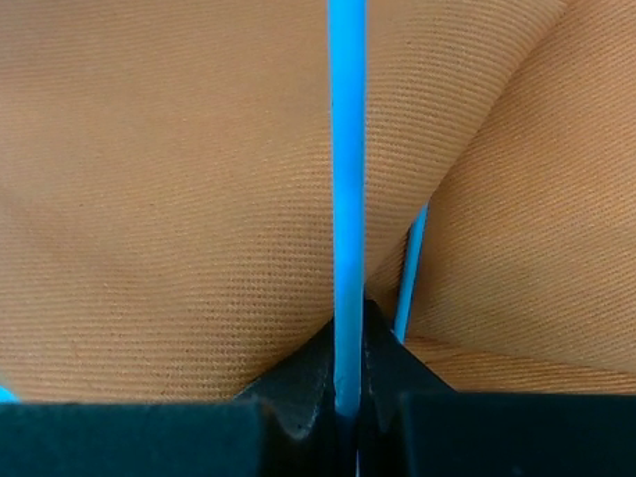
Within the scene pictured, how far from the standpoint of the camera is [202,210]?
121mm

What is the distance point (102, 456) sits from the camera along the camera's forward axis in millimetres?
33

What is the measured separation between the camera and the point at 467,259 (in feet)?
0.450

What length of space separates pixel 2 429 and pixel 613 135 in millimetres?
141

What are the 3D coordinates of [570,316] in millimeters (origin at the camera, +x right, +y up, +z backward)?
(62, -19, -130)

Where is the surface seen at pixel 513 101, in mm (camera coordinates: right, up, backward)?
(51, 36, -140)

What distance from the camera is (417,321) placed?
5.55 inches

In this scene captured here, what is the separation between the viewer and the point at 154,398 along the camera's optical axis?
0.102 meters

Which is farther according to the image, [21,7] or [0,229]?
[21,7]

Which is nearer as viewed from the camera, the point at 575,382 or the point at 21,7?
the point at 575,382

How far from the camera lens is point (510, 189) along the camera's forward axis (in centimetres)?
13.6

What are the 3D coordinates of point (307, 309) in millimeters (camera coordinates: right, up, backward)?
(-2, -14, -107)

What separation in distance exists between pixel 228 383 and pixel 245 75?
0.275 feet

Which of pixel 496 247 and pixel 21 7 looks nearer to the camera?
pixel 496 247

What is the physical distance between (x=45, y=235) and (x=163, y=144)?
0.035 m

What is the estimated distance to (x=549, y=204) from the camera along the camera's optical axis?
13.3cm

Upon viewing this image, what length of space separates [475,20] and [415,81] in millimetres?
25

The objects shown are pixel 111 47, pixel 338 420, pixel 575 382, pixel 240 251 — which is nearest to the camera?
pixel 338 420

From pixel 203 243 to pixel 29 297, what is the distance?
43mm

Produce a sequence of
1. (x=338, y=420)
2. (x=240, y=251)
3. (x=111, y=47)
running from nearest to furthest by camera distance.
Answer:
(x=338, y=420)
(x=240, y=251)
(x=111, y=47)

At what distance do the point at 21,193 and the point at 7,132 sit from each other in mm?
25

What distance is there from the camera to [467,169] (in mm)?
141

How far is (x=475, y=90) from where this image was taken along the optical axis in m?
0.123
